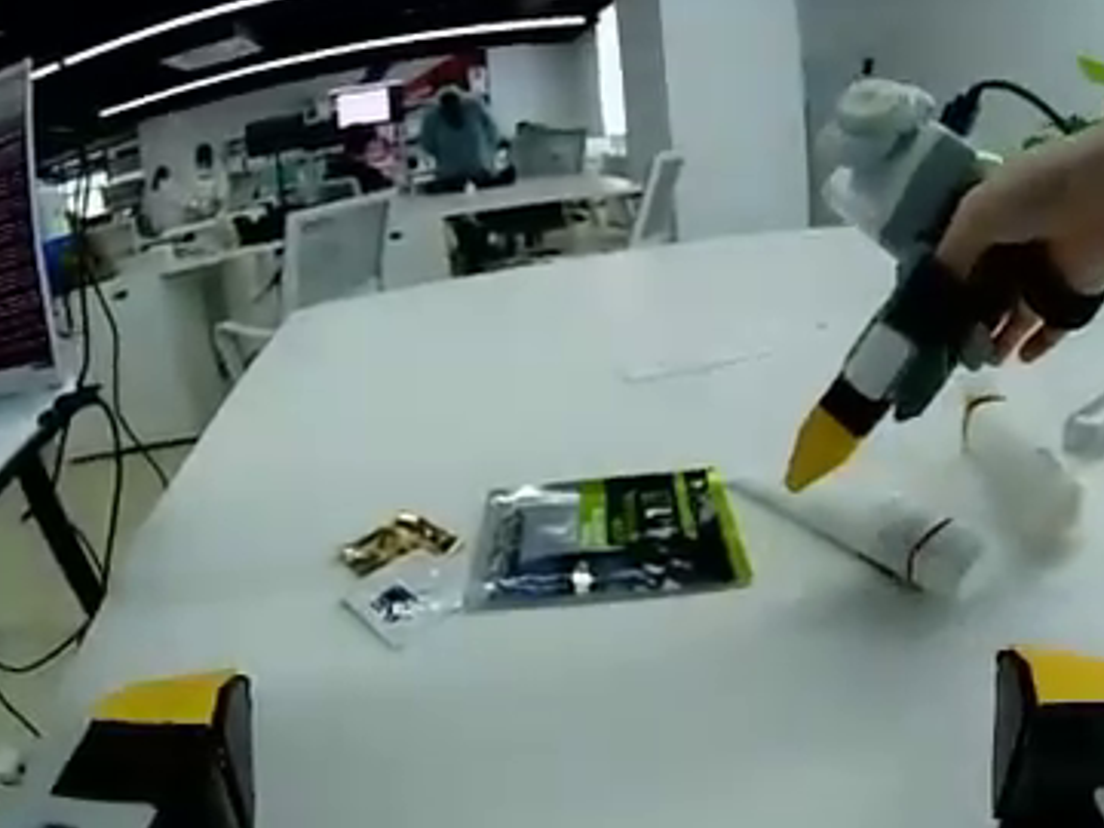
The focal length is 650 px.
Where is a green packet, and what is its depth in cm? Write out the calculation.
Location: (605, 538)
Endpoints: (478, 550), (737, 527)
Size in the image = √((737 − 478)² + (550 − 527)²) = 260 px
True size ≈ 15.9 cm
Distance from the camera = focal length × true size ÷ size in the image = 650 × 15.9 ÷ 260 = 39.8 cm
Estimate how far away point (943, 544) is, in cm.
29.6
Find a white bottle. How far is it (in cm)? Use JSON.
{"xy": [1035, 498], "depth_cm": 32.2}
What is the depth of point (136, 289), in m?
2.008
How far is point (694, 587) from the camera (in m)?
0.336
